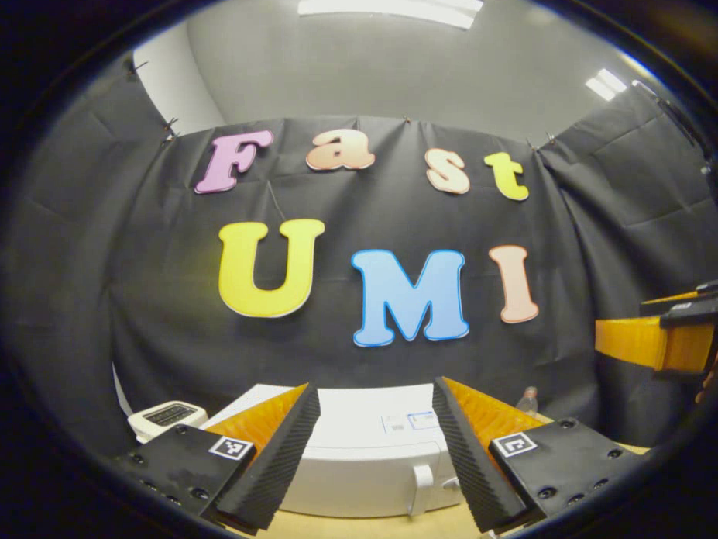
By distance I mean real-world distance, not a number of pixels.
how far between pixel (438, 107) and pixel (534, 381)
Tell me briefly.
About 96.4 in.
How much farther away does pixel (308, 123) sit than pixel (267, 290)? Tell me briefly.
Approximately 9.6 in.
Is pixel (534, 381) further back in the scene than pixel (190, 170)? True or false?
False
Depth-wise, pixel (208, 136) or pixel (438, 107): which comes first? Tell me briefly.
Should be pixel (208, 136).
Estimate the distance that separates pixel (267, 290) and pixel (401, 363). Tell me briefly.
About 17.5 in apart.
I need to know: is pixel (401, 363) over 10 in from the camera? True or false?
True
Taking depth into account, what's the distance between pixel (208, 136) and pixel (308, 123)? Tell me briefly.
Roughly 19.5 in in a straight line.
